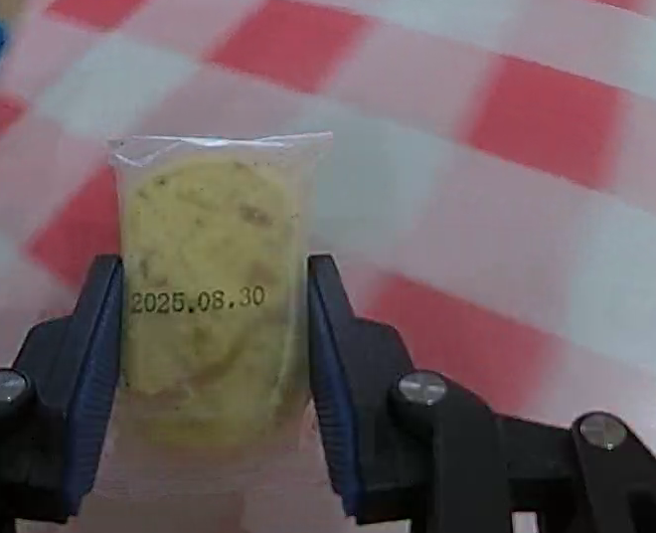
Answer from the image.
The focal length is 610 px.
For this image, determine the depth of the surface at (x=387, y=162). about 7.9 in
How far do you reckon the surface at (x=294, y=487) is from the surface at (x=554, y=222)? about 4.2 in
Answer this for the image: the surface at (x=204, y=416) closer to the camera than the surface at (x=554, y=222)? Answer yes or no. yes
Give the depth of the surface at (x=583, y=184) relative to the camera. about 7.4 in
At what distance from the camera does the surface at (x=639, y=158) appear? about 7.5 in
I want to know how far the surface at (x=294, y=487) is from the camera. about 5.8 in
